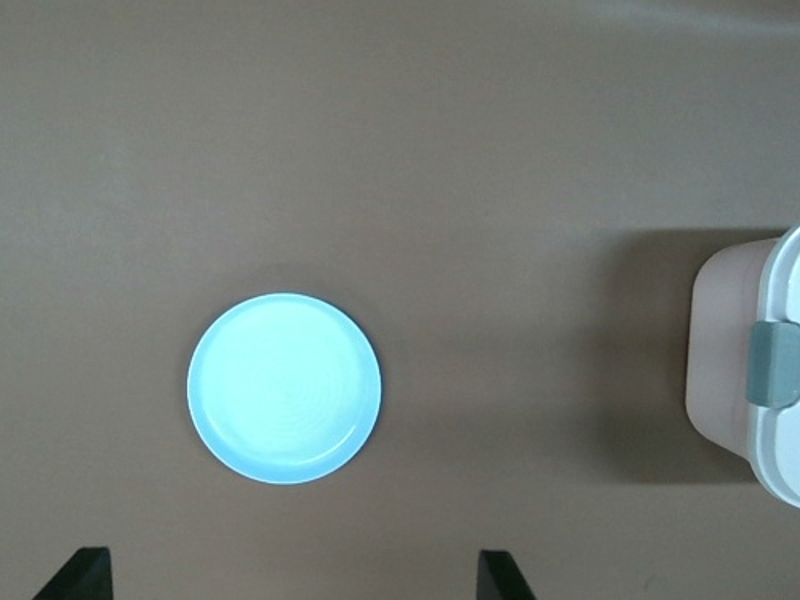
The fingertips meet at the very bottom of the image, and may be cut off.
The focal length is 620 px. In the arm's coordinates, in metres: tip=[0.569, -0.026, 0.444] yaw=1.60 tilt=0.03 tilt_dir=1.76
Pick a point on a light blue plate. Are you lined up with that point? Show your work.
Light blue plate: pixel (284, 388)
Going straight down, the gripper lands at: (309, 376)
Error right in the picture ≈ -0.024 m
Error up in the picture ≈ -0.010 m
Picture right, in the arm's axes = (cos(yaw), sin(yaw)) = (cos(1.60), sin(1.60)) = (-0.029, 1.000)
Picture up, in the arm's axes = (-sin(yaw), cos(yaw)) = (-1.000, -0.029)
Move = error right × picture right + error up × picture up = -0.024 × (-0.029, 1.000) + (-0.010) × (-1.000, -0.029) = (0.011, -0.024) m
Target = tip + move = (0.569, -0.026) + (0.011, -0.024) = (0.580, -0.050) m
Length of the move = √(0.011² + (-0.024)²) = 0.026 m
Lined up (within 0.02 m)? 0.026 ≥ 0.02, so no
